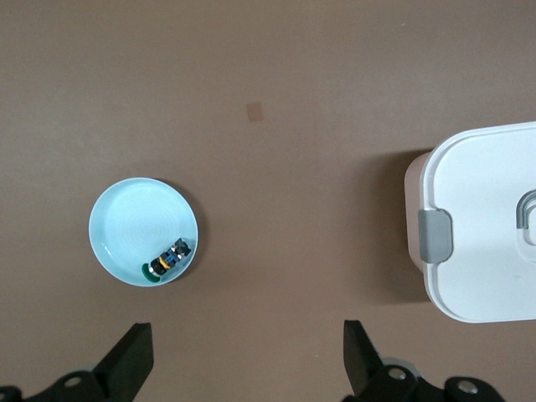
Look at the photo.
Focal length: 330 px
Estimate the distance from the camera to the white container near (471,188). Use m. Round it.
The depth is 0.37 metres.
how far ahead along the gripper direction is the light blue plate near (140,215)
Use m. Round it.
Something like 0.39 metres.
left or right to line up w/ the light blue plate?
I'd say left.
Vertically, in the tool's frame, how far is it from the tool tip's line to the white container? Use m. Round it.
0.06 metres up relative to the gripper axis.
